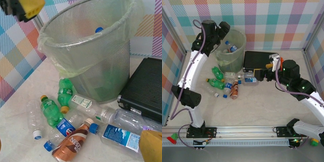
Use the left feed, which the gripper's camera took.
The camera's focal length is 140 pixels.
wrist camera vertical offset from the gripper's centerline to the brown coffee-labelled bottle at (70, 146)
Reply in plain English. Moving 25.9 centimeters down aligns it.
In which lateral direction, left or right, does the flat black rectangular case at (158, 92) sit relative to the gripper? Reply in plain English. My answer: right.
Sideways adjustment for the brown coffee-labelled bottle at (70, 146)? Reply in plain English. 0.8 centimeters to the right, more or less.
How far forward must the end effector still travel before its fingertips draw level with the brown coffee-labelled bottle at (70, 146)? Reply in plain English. Around 21.5 centimeters forward.
